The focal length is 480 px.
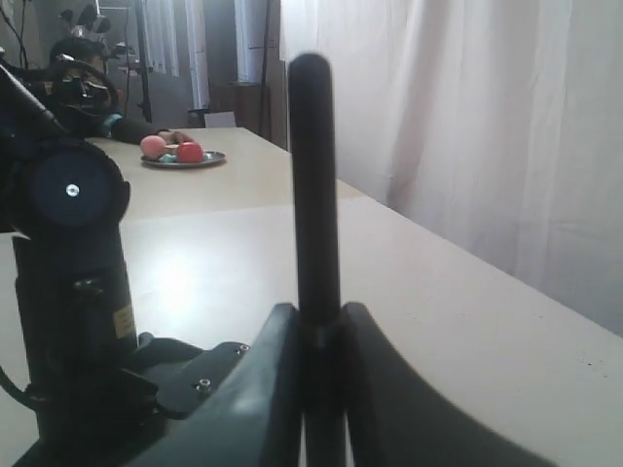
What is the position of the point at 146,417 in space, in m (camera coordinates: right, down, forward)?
(-0.085, 0.106, 0.251)

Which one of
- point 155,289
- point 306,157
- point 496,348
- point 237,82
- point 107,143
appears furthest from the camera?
point 237,82

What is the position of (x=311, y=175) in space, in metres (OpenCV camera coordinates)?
(0.000, -0.008, 0.096)

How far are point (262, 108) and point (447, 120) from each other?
77.21 inches

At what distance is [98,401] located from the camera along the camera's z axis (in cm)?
24.9

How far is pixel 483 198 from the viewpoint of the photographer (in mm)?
945

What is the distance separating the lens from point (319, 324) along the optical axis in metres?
0.101

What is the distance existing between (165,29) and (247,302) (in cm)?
419.4

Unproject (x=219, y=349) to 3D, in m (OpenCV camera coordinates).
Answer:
(-0.054, 0.080, 0.284)

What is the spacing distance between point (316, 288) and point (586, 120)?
0.742 metres

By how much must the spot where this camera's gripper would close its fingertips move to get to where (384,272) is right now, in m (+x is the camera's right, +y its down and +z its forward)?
(0.110, 0.057, 0.611)

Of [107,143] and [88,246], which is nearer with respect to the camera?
[88,246]

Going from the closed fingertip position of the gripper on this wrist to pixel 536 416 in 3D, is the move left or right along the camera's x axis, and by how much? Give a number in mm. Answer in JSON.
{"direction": "right", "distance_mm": 201}

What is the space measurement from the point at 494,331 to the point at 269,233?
1.494 ft

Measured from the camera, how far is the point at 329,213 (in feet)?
0.323

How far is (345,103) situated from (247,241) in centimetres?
88.8

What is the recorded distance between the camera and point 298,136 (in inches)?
3.75

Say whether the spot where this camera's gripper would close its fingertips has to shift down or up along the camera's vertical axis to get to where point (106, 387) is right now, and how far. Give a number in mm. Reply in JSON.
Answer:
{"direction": "down", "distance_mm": 57}

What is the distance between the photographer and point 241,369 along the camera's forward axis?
0.292 ft

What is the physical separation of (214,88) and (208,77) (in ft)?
1.471

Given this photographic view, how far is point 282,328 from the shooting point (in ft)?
0.340

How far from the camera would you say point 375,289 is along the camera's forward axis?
676 millimetres

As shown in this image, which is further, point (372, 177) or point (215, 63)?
point (215, 63)

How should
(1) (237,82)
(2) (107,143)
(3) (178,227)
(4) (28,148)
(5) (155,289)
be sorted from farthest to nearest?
(1) (237,82), (2) (107,143), (3) (178,227), (5) (155,289), (4) (28,148)

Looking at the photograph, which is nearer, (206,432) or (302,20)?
(206,432)

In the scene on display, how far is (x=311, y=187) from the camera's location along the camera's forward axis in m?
0.097

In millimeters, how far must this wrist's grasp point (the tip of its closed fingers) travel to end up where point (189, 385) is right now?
148
